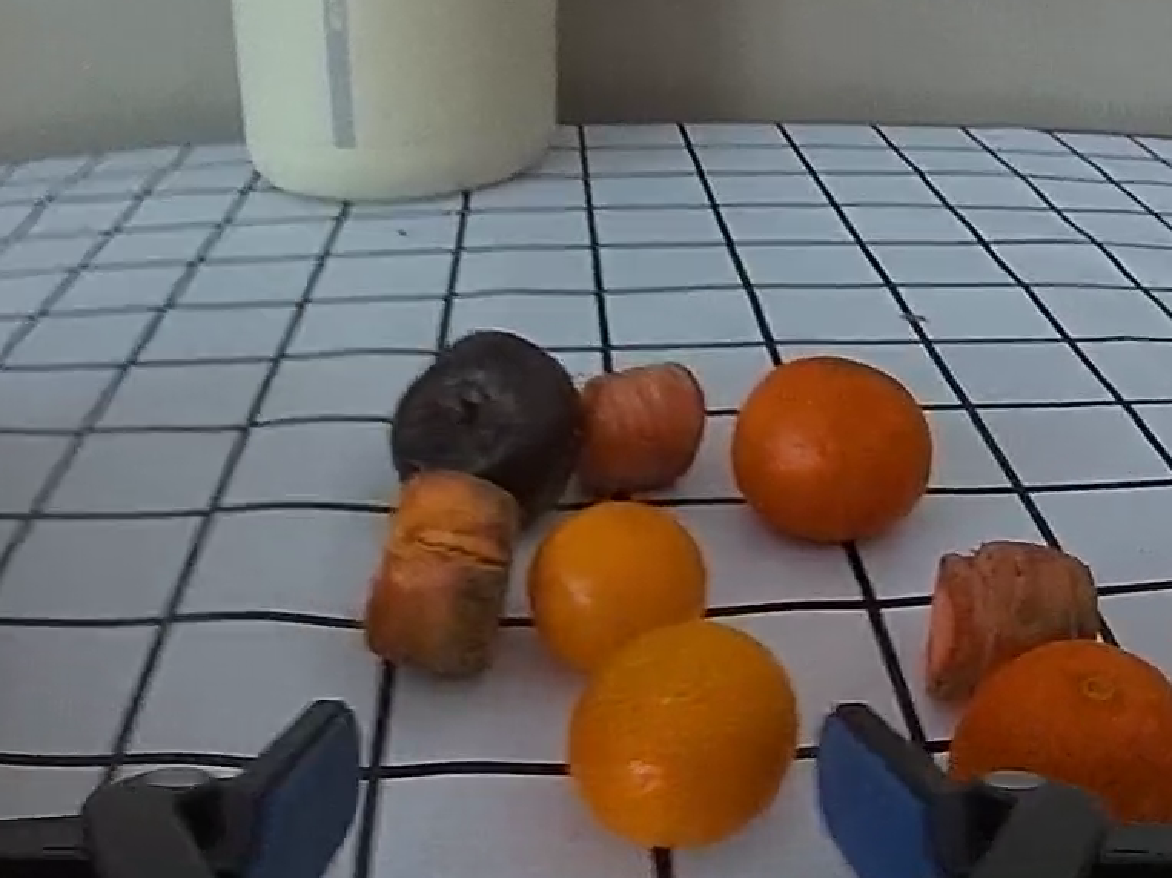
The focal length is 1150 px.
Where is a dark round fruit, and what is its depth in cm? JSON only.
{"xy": [492, 410], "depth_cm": 24.0}
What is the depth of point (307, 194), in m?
0.441
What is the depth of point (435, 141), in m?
0.427
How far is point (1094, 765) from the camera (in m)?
0.150
